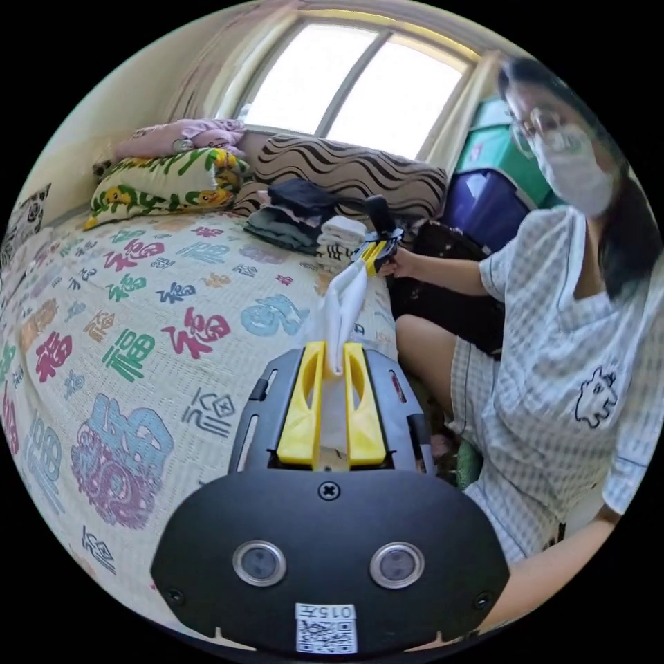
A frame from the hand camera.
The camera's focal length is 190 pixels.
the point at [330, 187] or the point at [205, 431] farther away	the point at [330, 187]
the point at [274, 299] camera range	50.0 centimetres
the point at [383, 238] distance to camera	40.7 centimetres
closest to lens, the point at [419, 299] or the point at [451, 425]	the point at [451, 425]
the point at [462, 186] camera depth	70.3 centimetres
